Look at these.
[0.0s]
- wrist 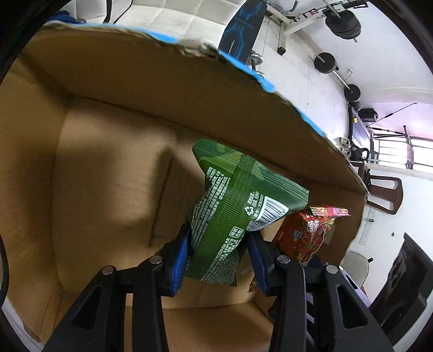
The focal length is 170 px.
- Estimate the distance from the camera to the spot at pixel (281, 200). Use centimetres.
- 9.3 cm
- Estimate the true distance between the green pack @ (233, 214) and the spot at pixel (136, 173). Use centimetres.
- 10.0 cm
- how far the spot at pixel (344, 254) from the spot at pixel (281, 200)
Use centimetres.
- 16.2 cm
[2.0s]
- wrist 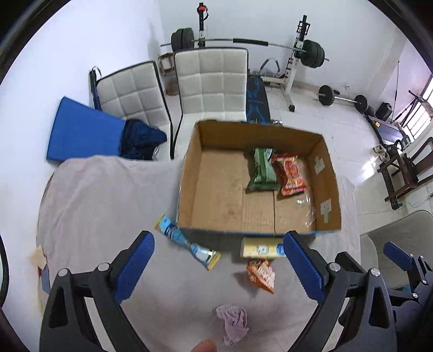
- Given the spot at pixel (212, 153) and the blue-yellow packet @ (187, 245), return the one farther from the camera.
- The spot at pixel (212, 153)
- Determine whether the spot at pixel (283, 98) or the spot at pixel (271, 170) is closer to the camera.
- The spot at pixel (271, 170)
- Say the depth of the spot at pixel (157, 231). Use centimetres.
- 37.7 cm
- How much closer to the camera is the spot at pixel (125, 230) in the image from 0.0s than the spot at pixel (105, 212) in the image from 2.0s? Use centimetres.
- 25.1 cm
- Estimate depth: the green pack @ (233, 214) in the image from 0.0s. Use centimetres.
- 9.2 cm
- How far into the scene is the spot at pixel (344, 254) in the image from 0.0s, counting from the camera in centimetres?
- 15.3 cm
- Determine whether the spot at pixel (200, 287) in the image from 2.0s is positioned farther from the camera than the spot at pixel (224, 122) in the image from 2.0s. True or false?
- False
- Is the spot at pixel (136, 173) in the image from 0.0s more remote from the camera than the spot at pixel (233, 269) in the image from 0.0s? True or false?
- True
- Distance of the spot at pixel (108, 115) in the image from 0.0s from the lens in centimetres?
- 11.7 cm
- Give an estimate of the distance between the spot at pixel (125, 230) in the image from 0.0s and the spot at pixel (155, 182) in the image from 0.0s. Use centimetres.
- 5.8 cm
